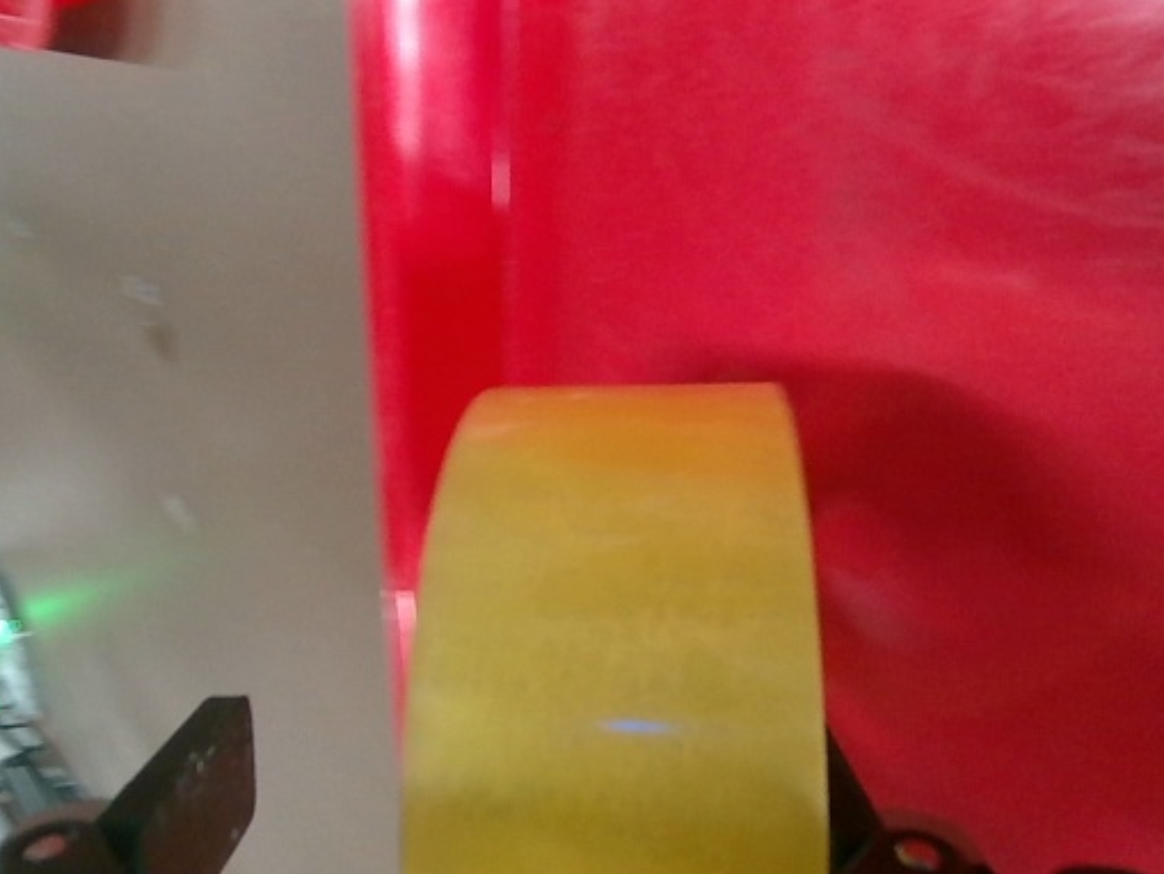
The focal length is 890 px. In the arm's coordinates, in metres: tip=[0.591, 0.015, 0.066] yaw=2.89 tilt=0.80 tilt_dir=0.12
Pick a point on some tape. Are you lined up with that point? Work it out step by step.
Tape: at (620, 650)
Where the gripper would land if lowered vertically: (733, 574)
Gap right in the picture ≈ 0.035 m (as if seen from straight overhead; perspective puts the point's pixel left of the landing spot)
Gap up in the picture ≈ 0.041 m (as if seen from straight overhead; perspective puts the point's pixel below the landing spot)
Picture right, in the arm's axes = (cos(yaw), sin(yaw)) = (cos(2.89), sin(2.89)) = (-0.969, 0.249)
Picture up, in the arm's axes = (-sin(yaw), cos(yaw)) = (-0.249, -0.969)
Move = gap right * picture right + gap up * picture up = 0.035 * (-0.969, 0.249) + 0.041 * (-0.249, -0.969) = (-0.044, -0.031) m
New position = tip + move = (0.591, 0.015) + (-0.044, -0.031) = (0.547, -0.016) m
Distance to move = sqrt((-0.044)^2 + (-0.031)^2) = 0.054 m
Lined up (within 0.02 m)? 0.054 >= 0.02, so no
